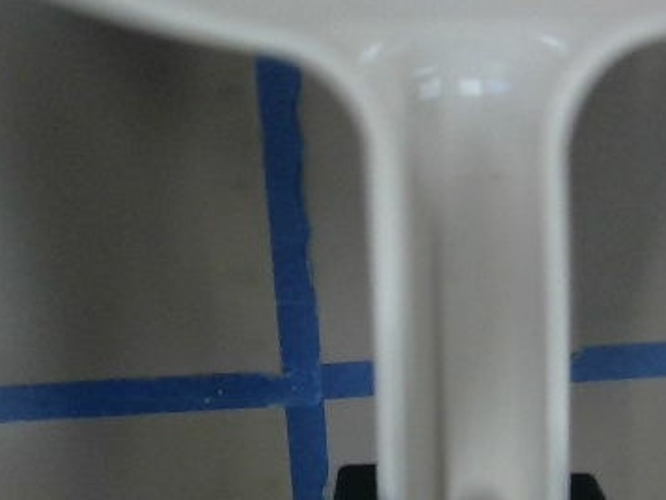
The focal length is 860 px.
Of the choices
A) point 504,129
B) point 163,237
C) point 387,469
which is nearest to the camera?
point 387,469

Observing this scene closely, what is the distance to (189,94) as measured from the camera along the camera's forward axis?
19.1cm

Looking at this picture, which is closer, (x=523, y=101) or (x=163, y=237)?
(x=523, y=101)

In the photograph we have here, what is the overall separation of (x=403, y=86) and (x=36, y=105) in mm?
79

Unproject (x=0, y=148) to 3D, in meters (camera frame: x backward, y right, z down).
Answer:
(-0.194, -0.071, -0.022)

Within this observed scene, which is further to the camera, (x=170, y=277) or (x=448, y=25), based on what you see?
(x=170, y=277)

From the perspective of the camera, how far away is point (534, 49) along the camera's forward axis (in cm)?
17.7

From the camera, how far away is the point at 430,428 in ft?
0.497

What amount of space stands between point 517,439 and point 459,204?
0.149 ft

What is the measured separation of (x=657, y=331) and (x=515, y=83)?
0.246 feet

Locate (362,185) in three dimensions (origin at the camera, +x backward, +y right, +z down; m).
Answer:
(-0.196, 0.007, -0.015)

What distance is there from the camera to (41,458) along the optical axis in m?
0.212

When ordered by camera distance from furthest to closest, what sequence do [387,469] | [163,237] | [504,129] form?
[163,237]
[504,129]
[387,469]

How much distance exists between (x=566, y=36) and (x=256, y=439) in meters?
0.117

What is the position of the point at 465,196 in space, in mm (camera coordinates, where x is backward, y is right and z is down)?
(-164, 25, -10)

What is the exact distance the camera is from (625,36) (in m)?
0.185

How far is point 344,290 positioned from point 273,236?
0.021 metres

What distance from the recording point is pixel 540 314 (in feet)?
0.521

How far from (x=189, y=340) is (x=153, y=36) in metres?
0.068

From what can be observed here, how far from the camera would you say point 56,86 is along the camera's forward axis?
190mm

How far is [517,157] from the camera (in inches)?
6.60

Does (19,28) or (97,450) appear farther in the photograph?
(97,450)

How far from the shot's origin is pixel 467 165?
0.166 meters
